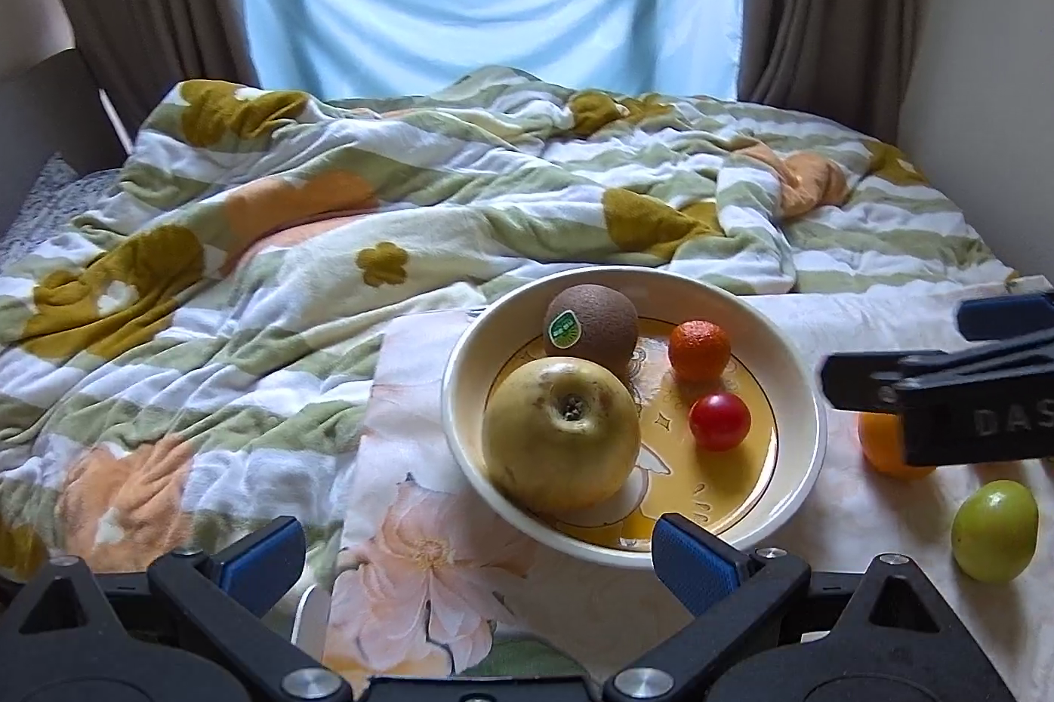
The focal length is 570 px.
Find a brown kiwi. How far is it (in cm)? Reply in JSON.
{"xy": [590, 325], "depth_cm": 28.7}
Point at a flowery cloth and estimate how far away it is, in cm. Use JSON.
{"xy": [417, 546], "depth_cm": 25.8}
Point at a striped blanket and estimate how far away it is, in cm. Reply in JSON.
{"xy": [326, 242], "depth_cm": 70.1}
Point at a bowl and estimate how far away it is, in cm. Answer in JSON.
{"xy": [798, 386], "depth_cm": 26.6}
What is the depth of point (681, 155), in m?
0.88
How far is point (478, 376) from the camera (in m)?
0.30
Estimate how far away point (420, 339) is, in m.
0.35
